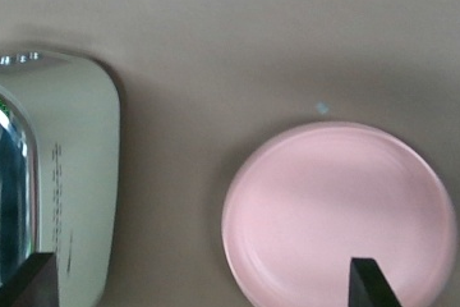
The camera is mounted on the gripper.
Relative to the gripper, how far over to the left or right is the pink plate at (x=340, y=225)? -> Right 106 millimeters.
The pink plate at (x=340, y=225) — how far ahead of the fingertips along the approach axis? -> Approx. 281 millimeters.
